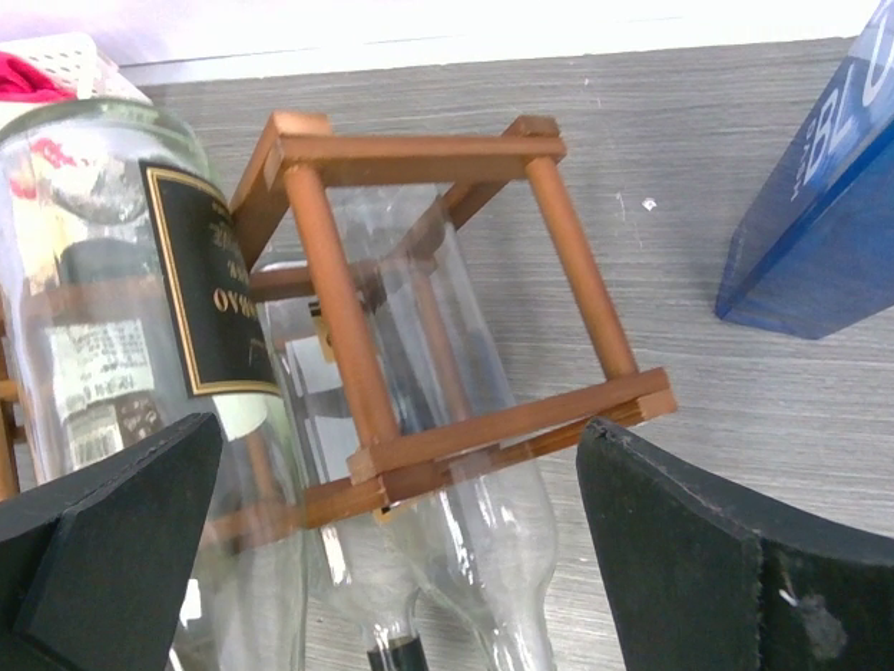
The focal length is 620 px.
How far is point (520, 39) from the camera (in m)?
0.435
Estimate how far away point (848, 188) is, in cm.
18.2
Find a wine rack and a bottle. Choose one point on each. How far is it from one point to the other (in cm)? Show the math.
Wine rack: at (304, 161), depth: about 19.9 cm
Bottle: at (136, 337), depth: about 17.6 cm
Difference in the image plane: about 7.2 cm
Depth difference = 19.9 - 17.6 = 2.3 cm
Distance = sqrt(difference in the image plane^2 + depth difference^2) = sqrt(7.2^2 + 2.3^2) = 7.6 cm
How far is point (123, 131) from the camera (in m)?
0.193
